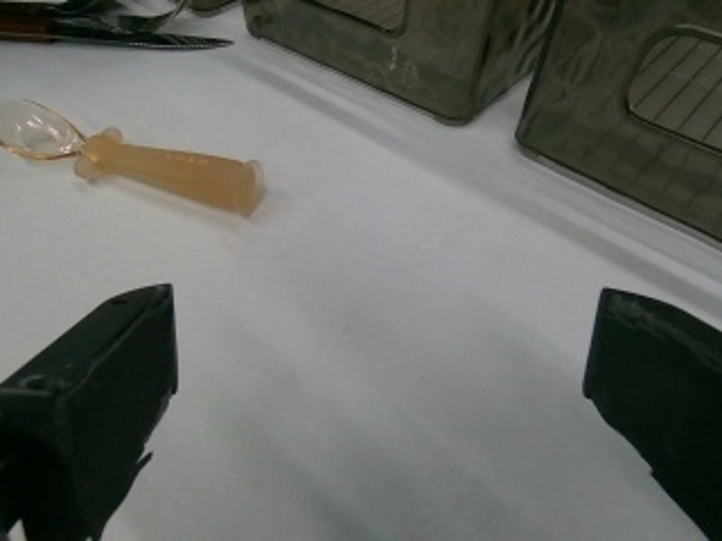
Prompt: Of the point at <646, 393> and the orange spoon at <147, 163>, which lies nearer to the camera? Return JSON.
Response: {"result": "point at <646, 393>"}

